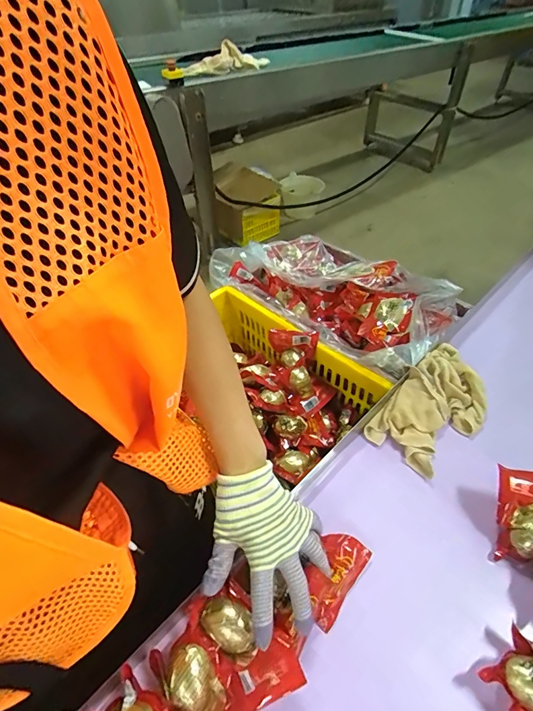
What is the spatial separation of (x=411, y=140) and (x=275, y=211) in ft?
3.415

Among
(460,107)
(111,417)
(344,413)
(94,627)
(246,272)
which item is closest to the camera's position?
(111,417)

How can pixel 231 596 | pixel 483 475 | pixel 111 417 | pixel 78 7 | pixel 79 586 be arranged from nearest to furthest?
pixel 78 7
pixel 111 417
pixel 79 586
pixel 231 596
pixel 483 475

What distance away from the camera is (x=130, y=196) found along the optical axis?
0.650 ft

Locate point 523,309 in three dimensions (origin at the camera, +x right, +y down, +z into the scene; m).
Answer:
(0.664, -0.117, 0.970)

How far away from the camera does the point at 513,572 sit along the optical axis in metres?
0.437

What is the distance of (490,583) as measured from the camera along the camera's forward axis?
0.427m

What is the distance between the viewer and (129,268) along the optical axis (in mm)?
207

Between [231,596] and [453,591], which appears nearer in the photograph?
[231,596]

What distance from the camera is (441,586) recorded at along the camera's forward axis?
43.3 centimetres

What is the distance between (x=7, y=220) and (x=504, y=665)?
0.525 m

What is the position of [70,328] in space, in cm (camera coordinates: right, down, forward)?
(-9.6, -1.3, 18.9)

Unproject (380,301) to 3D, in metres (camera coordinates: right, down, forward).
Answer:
(0.235, -0.109, 0.773)

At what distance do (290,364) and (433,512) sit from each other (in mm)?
362

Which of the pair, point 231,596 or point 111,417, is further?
point 231,596

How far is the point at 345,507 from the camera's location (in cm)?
50.2

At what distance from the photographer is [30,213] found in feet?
0.571

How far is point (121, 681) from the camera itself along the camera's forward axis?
1.216 feet

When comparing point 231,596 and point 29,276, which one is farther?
point 231,596

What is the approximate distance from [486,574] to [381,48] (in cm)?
280.6

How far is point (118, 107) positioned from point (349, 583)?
1.547ft

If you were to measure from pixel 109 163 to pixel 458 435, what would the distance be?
22.22 inches

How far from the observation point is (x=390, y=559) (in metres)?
0.461
